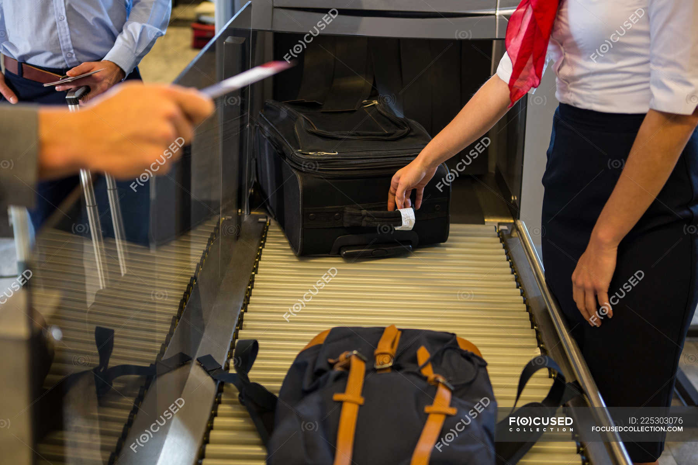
Would the black rolling suitcase at [343, 180] make it through a 3 ft-wide passage?
Answer:
yes
What distance separates the black rolling suitcase at [343, 180] from the suitcase handle at [374, 251]?
Answer:
0.6 ft
Give an estimate of the overall length of the suitcase handle at [374, 251].
Answer:
0.6 ft
How far back from the lens is the black rolling suitcase at [343, 180]?
Answer:
6.5 ft
